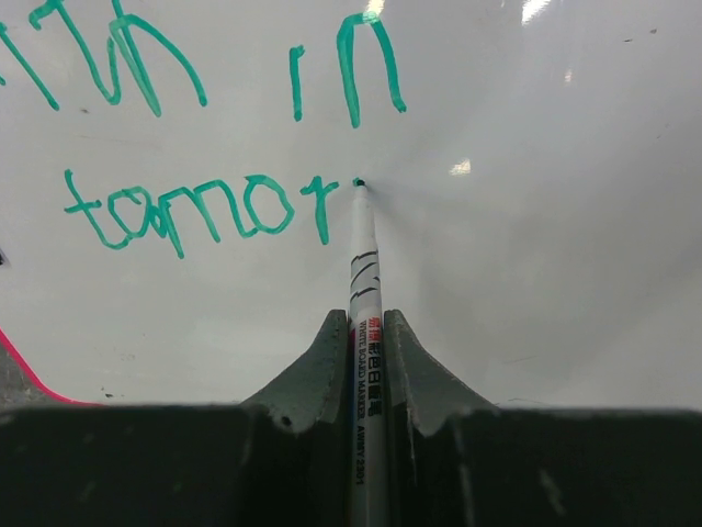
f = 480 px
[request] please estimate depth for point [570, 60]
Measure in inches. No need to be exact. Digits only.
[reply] 6
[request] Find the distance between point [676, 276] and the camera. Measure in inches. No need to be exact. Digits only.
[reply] 7
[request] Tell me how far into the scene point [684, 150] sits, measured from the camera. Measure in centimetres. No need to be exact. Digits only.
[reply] 15
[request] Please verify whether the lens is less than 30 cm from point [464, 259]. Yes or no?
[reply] yes
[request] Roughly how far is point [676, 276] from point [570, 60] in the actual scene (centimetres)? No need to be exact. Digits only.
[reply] 10
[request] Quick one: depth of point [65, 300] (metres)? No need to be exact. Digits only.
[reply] 0.26
